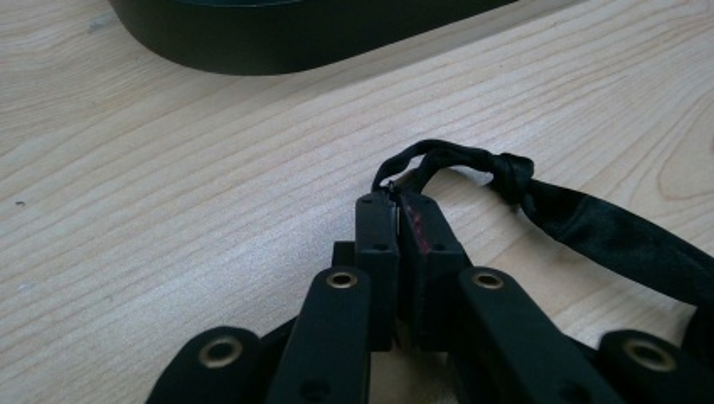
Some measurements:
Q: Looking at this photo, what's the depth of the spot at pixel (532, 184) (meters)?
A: Looks like 0.099 meters.
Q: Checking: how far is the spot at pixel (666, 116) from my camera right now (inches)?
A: Roughly 5.5 inches.
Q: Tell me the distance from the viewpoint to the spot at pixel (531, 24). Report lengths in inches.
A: Roughly 6.4 inches.
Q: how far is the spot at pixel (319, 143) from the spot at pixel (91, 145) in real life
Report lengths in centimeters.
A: Around 8.2 centimeters, point to point.
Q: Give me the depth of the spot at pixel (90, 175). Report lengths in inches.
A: About 4.9 inches.
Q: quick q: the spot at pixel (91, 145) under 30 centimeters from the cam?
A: yes
